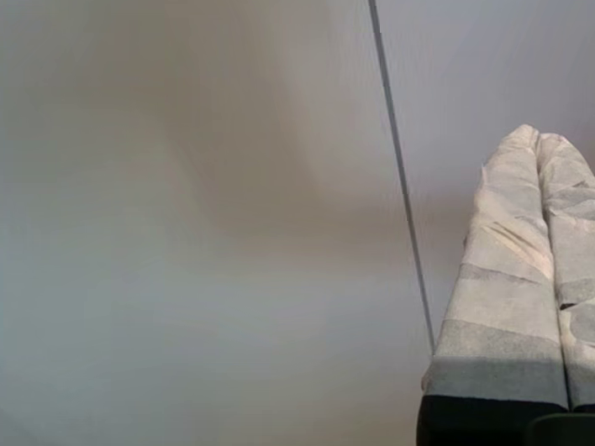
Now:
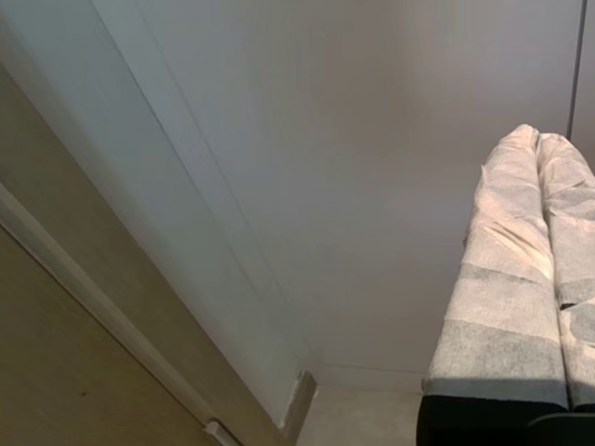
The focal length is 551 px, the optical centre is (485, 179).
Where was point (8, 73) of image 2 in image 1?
out of view
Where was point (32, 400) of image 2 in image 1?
out of view
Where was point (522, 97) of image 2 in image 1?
[339, 190]
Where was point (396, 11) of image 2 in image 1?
[144, 121]
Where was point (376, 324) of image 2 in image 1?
[247, 437]
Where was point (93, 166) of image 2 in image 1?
out of view
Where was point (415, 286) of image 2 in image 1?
[279, 394]
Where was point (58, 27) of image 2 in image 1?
out of view
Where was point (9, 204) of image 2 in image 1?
out of view
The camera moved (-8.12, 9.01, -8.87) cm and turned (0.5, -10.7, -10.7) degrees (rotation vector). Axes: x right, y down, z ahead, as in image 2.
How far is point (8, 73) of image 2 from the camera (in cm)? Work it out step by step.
Same point in image 1: out of view, so can't triangulate
Depth ≈ 53.7 cm
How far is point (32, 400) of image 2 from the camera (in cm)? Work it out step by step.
Same point in image 1: out of view, so can't triangulate
Depth ≈ 62.0 cm
